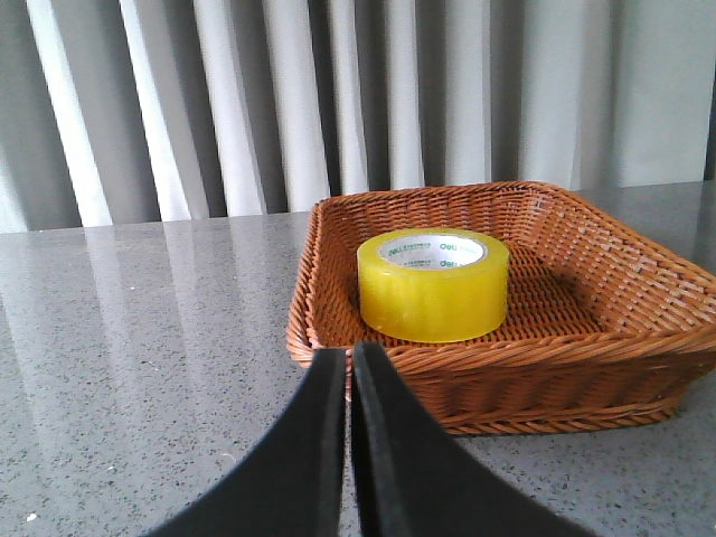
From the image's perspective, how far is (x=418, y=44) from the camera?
71.4 centimetres

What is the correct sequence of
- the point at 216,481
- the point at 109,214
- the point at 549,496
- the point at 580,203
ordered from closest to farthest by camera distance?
the point at 549,496
the point at 216,481
the point at 580,203
the point at 109,214

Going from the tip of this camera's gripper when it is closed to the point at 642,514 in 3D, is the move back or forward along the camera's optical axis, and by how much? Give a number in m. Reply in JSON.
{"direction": "forward", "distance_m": 0.138}

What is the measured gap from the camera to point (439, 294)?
1.160 ft

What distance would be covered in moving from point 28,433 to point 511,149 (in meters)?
0.664

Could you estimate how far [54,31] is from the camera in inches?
26.32

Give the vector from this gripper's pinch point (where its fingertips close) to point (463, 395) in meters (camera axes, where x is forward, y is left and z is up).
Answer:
(0.165, -0.054, -0.043)

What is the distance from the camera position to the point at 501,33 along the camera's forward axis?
0.723 m

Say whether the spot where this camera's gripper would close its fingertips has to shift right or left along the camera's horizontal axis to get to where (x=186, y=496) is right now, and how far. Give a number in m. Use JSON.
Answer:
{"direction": "left", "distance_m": 0.087}

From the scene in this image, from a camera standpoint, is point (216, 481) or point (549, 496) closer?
point (549, 496)

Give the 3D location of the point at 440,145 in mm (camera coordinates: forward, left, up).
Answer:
(775, -115, 141)

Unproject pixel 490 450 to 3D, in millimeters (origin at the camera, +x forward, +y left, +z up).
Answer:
(298, -71, -110)

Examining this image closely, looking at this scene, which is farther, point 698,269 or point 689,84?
point 689,84

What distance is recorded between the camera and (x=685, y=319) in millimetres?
318

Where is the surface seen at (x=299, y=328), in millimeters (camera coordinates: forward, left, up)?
(293, 31, -44)

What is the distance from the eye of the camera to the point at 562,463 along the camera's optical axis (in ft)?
0.939

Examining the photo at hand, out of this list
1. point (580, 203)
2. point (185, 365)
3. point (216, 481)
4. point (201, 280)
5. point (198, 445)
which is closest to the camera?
point (216, 481)

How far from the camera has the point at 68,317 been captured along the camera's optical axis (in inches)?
19.35

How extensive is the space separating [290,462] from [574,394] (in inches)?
9.90

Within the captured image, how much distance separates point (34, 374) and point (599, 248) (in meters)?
0.427

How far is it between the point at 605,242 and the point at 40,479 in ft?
1.295

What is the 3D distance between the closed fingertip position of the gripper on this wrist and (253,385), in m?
0.270

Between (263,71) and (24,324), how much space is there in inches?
17.11

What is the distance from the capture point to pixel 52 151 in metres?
0.762

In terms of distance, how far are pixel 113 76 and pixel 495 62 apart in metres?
0.499

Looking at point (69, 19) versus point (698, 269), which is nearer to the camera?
point (698, 269)

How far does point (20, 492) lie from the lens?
11.44 inches
